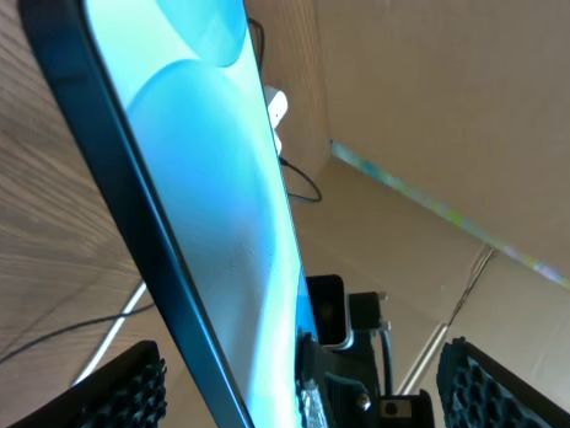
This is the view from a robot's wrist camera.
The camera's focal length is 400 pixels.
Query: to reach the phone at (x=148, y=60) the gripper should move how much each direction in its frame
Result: 0.8 inches left, 2.7 inches up, 0.4 inches back
